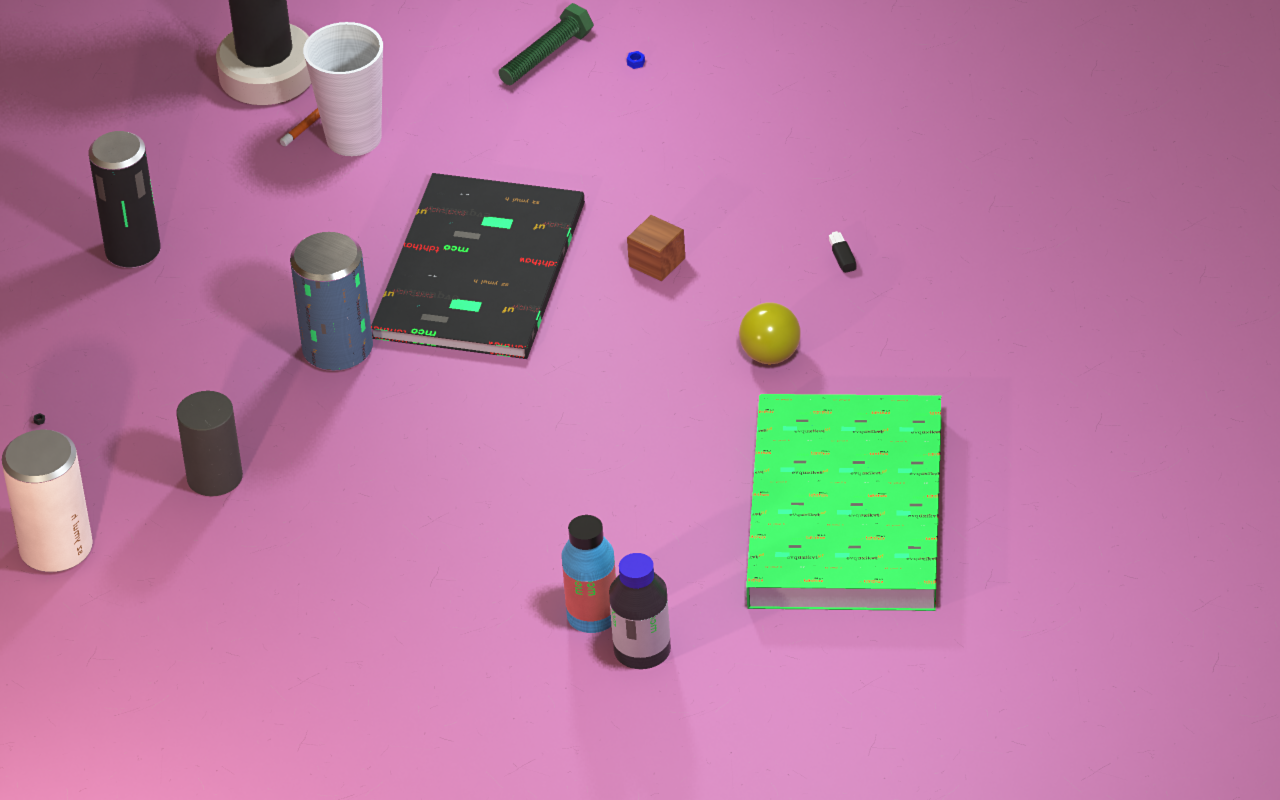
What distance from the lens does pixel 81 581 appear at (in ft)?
15.030

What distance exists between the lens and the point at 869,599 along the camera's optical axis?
4500 millimetres

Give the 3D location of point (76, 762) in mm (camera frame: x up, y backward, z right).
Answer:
(-312, -4426, -486)

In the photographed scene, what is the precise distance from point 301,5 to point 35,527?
2.638ft

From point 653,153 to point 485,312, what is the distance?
278 millimetres

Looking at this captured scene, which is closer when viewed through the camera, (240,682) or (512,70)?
(240,682)

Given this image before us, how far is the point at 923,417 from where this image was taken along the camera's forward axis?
15.208 ft

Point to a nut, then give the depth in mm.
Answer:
(635, 59), 5053 mm

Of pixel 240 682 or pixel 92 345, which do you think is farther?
pixel 92 345

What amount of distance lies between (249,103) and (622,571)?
0.841m

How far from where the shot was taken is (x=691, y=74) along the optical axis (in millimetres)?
5033

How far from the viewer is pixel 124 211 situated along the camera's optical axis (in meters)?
4.817

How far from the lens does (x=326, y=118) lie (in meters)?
4.943

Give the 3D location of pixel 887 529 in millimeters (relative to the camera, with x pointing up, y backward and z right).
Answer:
(-114, -4537, 219)

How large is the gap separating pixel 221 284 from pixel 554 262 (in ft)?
1.037

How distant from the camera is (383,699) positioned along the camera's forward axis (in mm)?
4461

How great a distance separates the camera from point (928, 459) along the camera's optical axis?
4597 mm

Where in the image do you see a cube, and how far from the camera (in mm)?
(656, 247), 4800 mm
